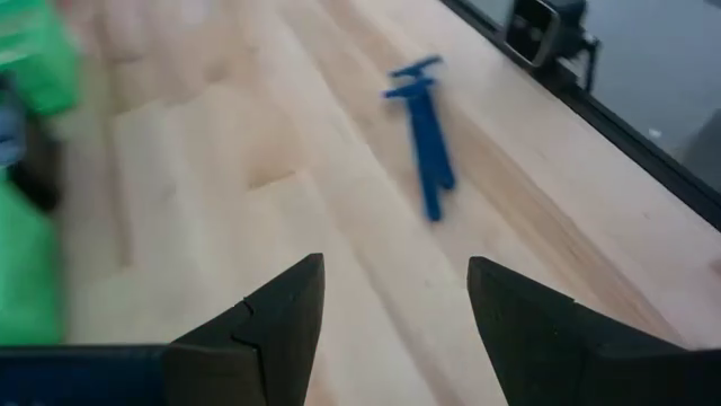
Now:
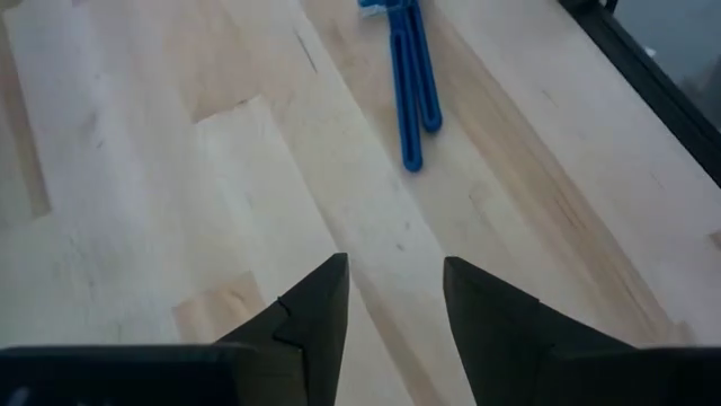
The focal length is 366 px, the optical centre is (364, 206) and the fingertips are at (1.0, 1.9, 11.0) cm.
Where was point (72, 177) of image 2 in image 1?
[153, 235]
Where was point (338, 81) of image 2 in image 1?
[368, 153]
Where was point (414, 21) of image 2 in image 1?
[428, 107]
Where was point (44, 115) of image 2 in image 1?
[135, 187]
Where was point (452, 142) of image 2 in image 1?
[467, 198]
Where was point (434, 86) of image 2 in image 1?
[448, 155]
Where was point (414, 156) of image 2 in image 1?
[434, 210]
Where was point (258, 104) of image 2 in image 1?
[303, 172]
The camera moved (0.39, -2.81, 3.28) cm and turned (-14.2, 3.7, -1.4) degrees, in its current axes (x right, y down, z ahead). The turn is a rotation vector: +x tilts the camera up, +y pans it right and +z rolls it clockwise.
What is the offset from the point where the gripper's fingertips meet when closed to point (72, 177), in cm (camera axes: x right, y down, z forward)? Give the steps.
In image 1: (153, 235)
Lens distortion: small
Without the rotation = (153, 235) rotated by (14.2, -3.7, 1.4) degrees = (118, 137)
Shift in x = 118 - 72 = 46 px
Pixels from centre = 118 - 364 = -246 px
Depth = (focal length * move right - pixels from centre * move ahead) / shift = (366 * 0.39 - (-246) * 3.28) / 46 = (142.74 - (-806.88)) / 46 = 949.62 / 46 = 20.6 cm
Right of the camera ≈ -16.6 cm
Down from the camera ≈ -1.6 cm
From the fingertips = (right, down, depth) - fingertips = (-16.6, -1.6, 20.6) - (1.0, 1.9, 11.0) = (-17.6, -3.5, 9.6) cm
Would closing now pinch that exact spot? no
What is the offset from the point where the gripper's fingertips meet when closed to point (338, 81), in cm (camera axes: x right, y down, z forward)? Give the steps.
In image 1: (368, 153)
Lens distortion: small
Without the rotation = (368, 153) rotated by (14.2, -3.7, 1.4) degrees = (346, 55)
Shift in y = 55 - 81 = -26 px
Pixels from centre = 55 - 206 = -151 px
Depth = (focal length * move down - pixels from centre * move ahead) / shift = (366 * (-2.81) - (-151) * 3.28) / (-26) = (-1028.46 - (-495.28)) / (-26) = -533.18 / (-26) = 20.5 cm
Right of the camera = (x - centre x) * depth / focal length = (338 - 364) * 20.5 / 366 = -1.5 cm
Down from the camera = (y - centre y) * depth / focal length = (81 - 206) * 20.5 / 366 = -7.0 cm
From the fingertips = (right, down, depth) - fingertips = (-1.5, -7.0, 20.5) - (1.0, 1.9, 11.0) = (-2.5, -8.9, 9.5) cm
Would closing now pinch that exact spot? no
